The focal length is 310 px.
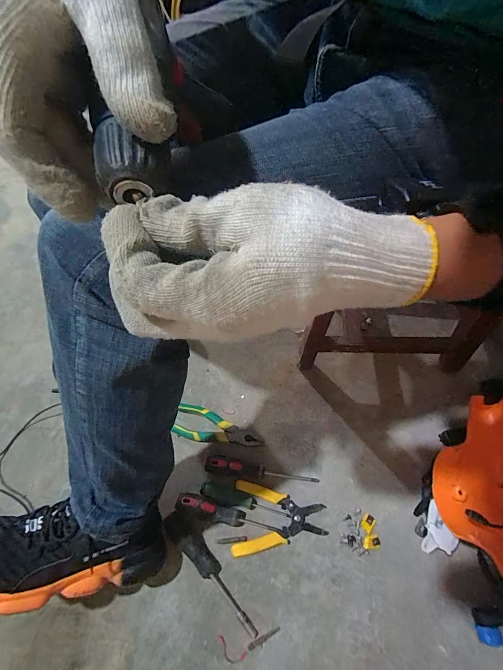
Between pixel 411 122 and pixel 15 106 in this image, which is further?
pixel 411 122

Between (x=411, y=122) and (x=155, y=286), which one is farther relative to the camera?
(x=411, y=122)

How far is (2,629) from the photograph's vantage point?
451 mm

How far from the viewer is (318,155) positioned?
22.3 cm

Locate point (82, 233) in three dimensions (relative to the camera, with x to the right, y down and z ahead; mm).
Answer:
(-123, -74, 229)

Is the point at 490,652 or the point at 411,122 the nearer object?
the point at 411,122

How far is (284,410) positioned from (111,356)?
0.440 m

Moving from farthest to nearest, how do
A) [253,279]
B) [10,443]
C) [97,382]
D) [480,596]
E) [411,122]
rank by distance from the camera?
[10,443], [480,596], [97,382], [411,122], [253,279]

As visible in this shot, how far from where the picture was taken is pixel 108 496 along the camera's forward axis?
363 mm

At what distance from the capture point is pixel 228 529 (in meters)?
0.524

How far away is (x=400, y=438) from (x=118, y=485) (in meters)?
0.515

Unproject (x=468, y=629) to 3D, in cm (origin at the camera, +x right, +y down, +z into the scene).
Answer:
(32.5, 44.2, 47.1)

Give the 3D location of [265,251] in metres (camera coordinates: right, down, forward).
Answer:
(0.006, -0.037, 0.138)

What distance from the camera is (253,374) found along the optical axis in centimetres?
67.7

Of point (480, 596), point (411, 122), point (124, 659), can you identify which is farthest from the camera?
point (480, 596)

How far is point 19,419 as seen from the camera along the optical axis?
2.019 feet

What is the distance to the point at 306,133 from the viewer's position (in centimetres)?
22.4

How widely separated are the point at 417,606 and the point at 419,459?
221 millimetres

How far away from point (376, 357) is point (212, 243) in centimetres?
63.1

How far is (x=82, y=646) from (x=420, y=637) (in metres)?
0.490

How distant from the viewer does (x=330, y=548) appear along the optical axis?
0.515 meters

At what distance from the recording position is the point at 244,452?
581 mm

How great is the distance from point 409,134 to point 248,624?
624 millimetres
